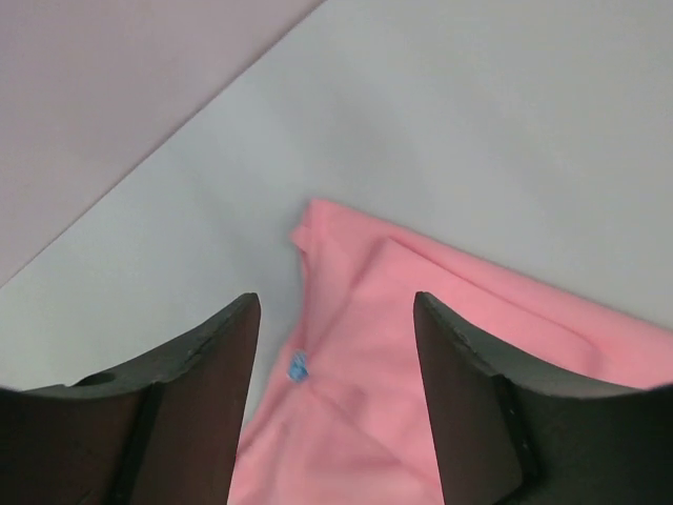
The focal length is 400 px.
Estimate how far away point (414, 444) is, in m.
0.261
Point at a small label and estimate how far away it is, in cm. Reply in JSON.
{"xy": [298, 372], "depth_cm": 28.0}
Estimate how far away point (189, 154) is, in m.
0.305
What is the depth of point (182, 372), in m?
0.077
